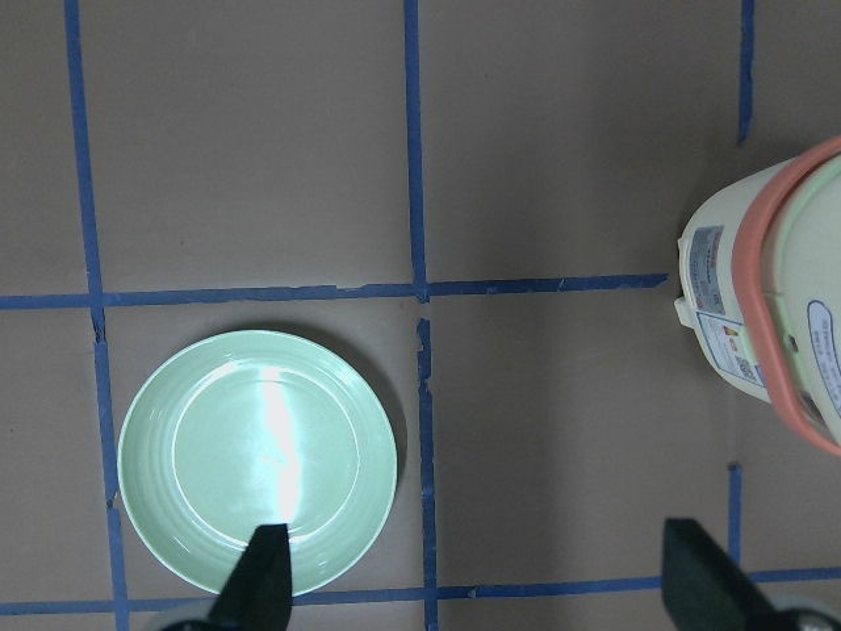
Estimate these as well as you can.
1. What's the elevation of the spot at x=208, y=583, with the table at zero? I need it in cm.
1.7 cm.
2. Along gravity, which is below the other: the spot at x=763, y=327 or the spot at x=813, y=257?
The spot at x=763, y=327.
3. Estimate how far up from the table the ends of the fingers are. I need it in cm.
31.0 cm.
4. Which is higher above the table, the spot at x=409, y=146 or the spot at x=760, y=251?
The spot at x=760, y=251.
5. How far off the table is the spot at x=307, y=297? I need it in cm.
0.0 cm.
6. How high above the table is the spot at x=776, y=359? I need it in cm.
15.1 cm.
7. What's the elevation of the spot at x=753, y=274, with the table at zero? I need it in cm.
14.3 cm.
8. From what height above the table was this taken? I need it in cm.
46.3 cm.
